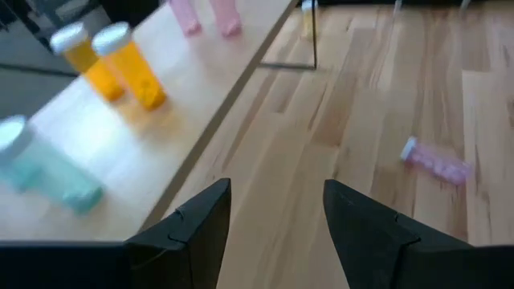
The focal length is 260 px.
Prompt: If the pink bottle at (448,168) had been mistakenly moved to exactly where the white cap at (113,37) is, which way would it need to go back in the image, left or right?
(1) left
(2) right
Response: 2

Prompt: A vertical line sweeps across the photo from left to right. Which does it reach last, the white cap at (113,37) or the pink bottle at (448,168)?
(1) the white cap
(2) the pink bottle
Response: 2

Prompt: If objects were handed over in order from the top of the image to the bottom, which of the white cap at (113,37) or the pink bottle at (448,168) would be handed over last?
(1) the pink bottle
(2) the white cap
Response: 1

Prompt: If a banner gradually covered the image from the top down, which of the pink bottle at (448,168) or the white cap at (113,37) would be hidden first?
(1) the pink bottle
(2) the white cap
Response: 2

